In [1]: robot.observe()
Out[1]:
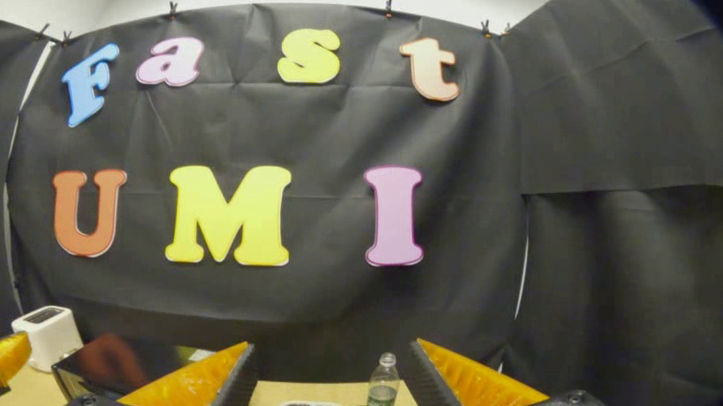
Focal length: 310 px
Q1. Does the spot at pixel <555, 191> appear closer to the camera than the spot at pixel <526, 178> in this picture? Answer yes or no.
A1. Yes

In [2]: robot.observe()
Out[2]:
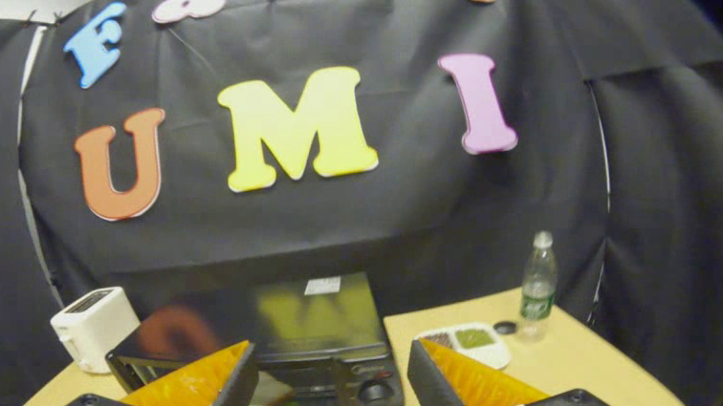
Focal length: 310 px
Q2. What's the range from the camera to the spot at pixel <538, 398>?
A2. 2.9 in

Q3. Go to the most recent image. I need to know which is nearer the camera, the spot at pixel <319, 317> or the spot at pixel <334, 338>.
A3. The spot at pixel <334, 338>

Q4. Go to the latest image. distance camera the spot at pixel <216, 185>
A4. 25.1 in

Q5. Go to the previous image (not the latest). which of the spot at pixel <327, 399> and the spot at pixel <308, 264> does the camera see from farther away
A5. The spot at pixel <308, 264>

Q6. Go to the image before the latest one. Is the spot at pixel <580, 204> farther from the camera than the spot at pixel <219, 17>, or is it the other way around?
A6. The spot at pixel <219, 17>

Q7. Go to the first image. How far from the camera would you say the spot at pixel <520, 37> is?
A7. 32.5 in

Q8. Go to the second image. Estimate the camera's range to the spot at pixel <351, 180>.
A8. 27.0 in

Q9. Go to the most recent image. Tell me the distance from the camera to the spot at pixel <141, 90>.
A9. 23.4 in

